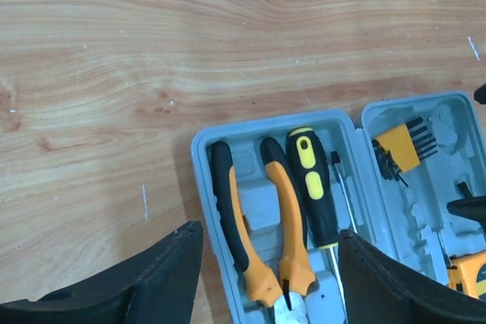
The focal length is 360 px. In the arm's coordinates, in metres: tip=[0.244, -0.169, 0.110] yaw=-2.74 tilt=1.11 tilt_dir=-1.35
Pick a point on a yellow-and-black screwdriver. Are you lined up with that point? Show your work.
Yellow-and-black screwdriver: at (306, 155)
Going straight down, the gripper lands at: (227, 244)
Error right in the image ≈ 0.049 m
Error up in the image ≈ 0.061 m
Image right, in the arm's axes = (cos(yaw), sin(yaw)) = (cos(-2.74), sin(-2.74)) = (-0.920, -0.391)
Image up, in the arm's axes = (-sin(yaw), cos(yaw)) = (0.391, -0.920)
Move = error right · image right + error up · image up = 0.049 · (-0.920, -0.391) + 0.061 · (0.391, -0.920) = (-0.021, -0.075) m
Target = tip + move = (0.244, -0.169) + (-0.021, -0.075) = (0.223, -0.244) m
Length of the move = √((-0.021)² + (-0.075)²) = 0.078 m
Lined up (within 0.02 m)? 0.078 ≥ 0.02, so no
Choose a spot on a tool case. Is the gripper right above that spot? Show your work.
Tool case: at (406, 221)
Going straight down, the gripper lands at: (227, 244)
Error right in the image ≈ 0.148 m
Error up in the image ≈ 0.025 m
Image right, in the arm's axes = (cos(yaw), sin(yaw)) = (cos(-2.74), sin(-2.74)) = (-0.920, -0.391)
Image up, in the arm's axes = (-sin(yaw), cos(yaw)) = (0.391, -0.920)
Move = error right · image right + error up · image up = 0.148 · (-0.920, -0.391) + 0.025 · (0.391, -0.920) = (-0.126, -0.081) m
Target = tip + move = (0.244, -0.169) + (-0.126, -0.081) = (0.118, -0.250) m
Length of the move = √((-0.126)² + (-0.081)²) = 0.150 m
Lined up (within 0.02 m)? 0.150 ≥ 0.02, so no
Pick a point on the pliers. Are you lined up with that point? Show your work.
Pliers: at (281, 295)
Going straight down, the gripper lands at: (227, 244)
Error right in the image ≈ 0.036 m
Error up in the image ≈ -0.030 m
Image right, in the arm's axes = (cos(yaw), sin(yaw)) = (cos(-2.74), sin(-2.74)) = (-0.920, -0.391)
Image up, in the arm's axes = (-sin(yaw), cos(yaw)) = (0.391, -0.920)
Move = error right · image right + error up · image up = 0.036 · (-0.920, -0.391) + (-0.030) · (0.391, -0.920) = (-0.045, 0.014) m
Target = tip + move = (0.244, -0.169) + (-0.045, 0.014) = (0.199, -0.155) m
Length of the move = √((-0.045)² + 0.014²) = 0.047 m
Lined up (within 0.02 m)? 0.047 ≥ 0.02, so no
